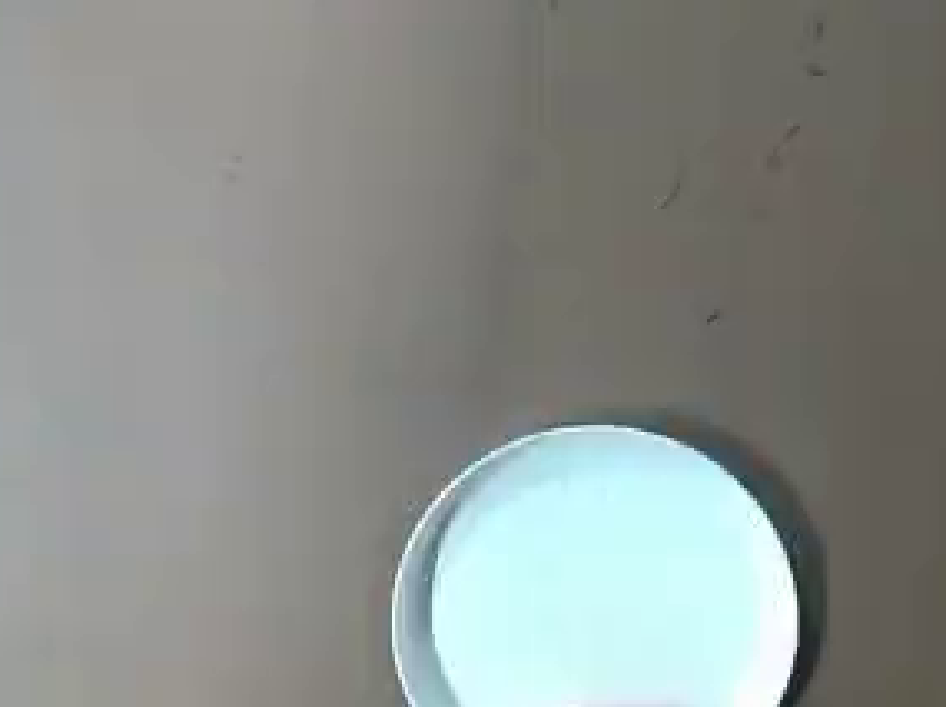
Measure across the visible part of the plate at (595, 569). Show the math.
Real span ≈ 18.3 cm
Opposite edges: (394, 629), (792, 576)
Span in pixels = sqrt((792 - 394)^2 + (629 - 576)^2) = 402 px
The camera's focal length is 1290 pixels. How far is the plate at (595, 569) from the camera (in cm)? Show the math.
Depth = focal length * real span / span in pixels = 1290 * 18.3 / 402 = 58.7 cm
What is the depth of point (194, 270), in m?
0.581
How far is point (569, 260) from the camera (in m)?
0.580
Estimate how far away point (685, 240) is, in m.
0.579
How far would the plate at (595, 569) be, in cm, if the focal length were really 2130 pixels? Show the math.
Depth = focal length * real span / span in pixels = 2130 * 18.3 / 402 = 97.0 cm
